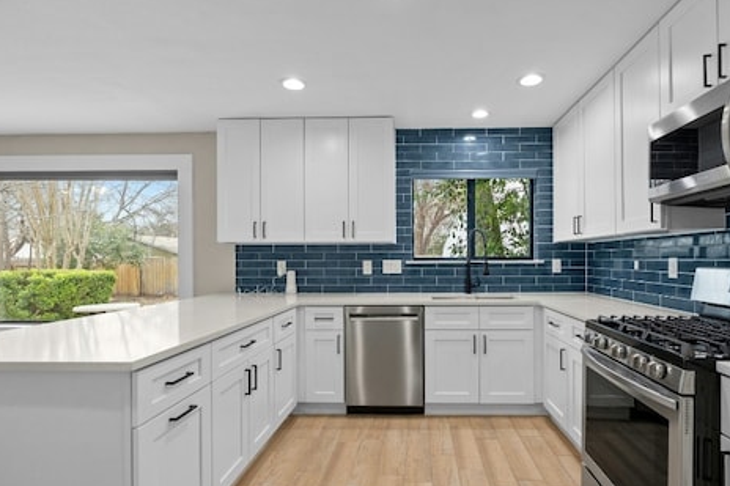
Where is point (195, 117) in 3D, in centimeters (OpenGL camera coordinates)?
(-134, 100, -403)

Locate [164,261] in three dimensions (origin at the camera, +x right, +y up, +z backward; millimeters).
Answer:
(-1814, -182, -4561)

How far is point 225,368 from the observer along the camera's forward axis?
90.8 inches

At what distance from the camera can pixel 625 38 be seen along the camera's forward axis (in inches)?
94.9

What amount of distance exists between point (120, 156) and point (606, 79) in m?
4.05

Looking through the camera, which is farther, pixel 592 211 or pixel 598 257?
pixel 598 257

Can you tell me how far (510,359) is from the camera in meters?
3.48

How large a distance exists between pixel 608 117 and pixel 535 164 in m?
1.28

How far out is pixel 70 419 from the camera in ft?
5.13

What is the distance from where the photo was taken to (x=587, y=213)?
10.4 feet

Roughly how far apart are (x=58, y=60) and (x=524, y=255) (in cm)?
357

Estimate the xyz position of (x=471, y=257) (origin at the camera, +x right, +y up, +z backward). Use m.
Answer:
(0.94, -0.13, -4.14)

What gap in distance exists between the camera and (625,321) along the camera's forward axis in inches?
81.1

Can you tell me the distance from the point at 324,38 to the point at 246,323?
5.00 ft

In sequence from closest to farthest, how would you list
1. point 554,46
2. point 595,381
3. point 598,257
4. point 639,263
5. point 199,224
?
point 595,381, point 554,46, point 639,263, point 598,257, point 199,224

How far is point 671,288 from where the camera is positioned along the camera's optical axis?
2674 mm

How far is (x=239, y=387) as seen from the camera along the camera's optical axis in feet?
8.18

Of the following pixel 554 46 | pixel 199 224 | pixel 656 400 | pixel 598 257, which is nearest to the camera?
pixel 656 400

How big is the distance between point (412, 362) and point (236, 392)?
4.96ft

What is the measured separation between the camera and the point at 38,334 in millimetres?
2075

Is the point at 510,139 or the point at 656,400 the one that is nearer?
the point at 656,400

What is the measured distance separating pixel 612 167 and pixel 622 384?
1.48 metres

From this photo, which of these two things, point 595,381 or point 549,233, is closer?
point 595,381
